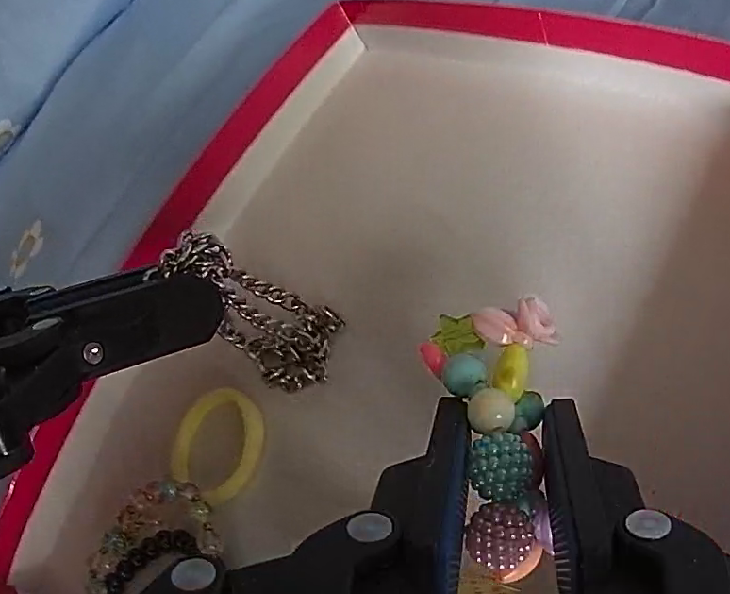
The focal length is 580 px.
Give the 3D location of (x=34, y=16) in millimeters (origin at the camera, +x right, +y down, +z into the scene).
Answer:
(-380, -285, 505)

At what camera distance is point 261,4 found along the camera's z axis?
352 mm

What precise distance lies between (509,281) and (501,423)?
0.060 metres

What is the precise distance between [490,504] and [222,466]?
0.324 ft

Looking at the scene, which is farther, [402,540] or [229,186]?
[229,186]

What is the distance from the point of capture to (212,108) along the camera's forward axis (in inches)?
12.17

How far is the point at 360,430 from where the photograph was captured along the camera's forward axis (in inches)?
6.30

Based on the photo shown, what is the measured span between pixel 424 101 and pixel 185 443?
0.149 meters

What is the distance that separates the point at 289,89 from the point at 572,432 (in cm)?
18.0

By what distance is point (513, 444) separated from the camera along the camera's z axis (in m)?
0.106

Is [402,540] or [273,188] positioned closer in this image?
[402,540]

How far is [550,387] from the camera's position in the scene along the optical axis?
14.0 centimetres

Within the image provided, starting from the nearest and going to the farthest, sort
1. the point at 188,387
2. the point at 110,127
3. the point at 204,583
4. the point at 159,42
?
the point at 204,583 < the point at 188,387 < the point at 110,127 < the point at 159,42

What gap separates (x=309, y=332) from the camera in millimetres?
178

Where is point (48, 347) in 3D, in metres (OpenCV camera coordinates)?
(-0.072, 0.012, 0.116)

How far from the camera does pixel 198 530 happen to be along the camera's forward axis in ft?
0.546

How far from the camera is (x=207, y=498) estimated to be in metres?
0.169

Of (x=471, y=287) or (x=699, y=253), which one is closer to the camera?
(x=699, y=253)

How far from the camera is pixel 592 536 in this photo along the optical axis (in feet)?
0.239

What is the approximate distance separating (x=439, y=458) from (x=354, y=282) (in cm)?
9.5

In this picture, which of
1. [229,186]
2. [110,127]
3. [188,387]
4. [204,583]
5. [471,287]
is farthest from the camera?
[110,127]

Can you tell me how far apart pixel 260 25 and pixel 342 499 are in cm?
29.7

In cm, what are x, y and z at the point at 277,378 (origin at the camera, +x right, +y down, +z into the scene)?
(-2.7, 2.5, 17.7)
